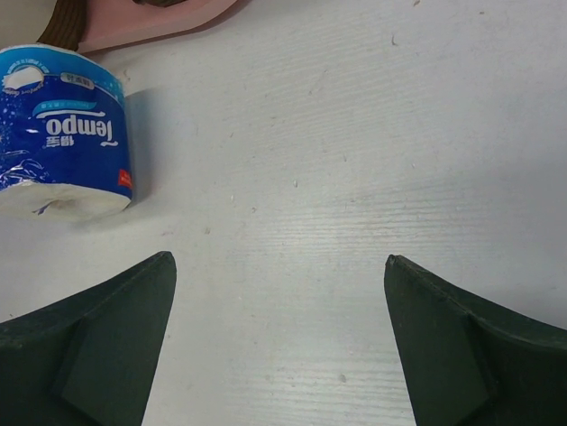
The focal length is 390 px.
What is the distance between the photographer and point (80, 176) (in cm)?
28.2

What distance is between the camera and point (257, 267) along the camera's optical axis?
28.4 cm

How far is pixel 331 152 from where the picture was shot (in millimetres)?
271

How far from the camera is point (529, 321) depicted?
0.083 metres

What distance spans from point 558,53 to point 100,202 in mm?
329

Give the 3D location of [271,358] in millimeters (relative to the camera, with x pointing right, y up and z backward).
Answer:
(-8, -100, -269)

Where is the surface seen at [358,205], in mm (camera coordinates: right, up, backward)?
(49, 5, -257)

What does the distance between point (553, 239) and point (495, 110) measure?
0.080m

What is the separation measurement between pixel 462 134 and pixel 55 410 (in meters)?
0.237

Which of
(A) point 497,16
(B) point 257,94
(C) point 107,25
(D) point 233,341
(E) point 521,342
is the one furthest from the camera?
(C) point 107,25

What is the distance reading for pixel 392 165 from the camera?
0.824 ft

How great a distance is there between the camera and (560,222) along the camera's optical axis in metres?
0.207

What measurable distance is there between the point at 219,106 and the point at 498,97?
7.97 inches

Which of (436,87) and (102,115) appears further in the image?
(102,115)

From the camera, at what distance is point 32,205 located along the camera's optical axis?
0.297 meters

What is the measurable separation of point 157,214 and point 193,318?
0.307 feet

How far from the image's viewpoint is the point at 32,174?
10.42 inches

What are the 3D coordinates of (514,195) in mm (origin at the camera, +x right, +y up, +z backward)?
(130, 10, -218)

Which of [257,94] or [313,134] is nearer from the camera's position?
[313,134]

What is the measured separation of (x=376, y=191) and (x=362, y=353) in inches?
4.02

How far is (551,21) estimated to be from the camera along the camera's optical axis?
22.3 cm

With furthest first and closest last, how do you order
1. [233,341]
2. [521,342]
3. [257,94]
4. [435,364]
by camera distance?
1. [257,94]
2. [233,341]
3. [435,364]
4. [521,342]
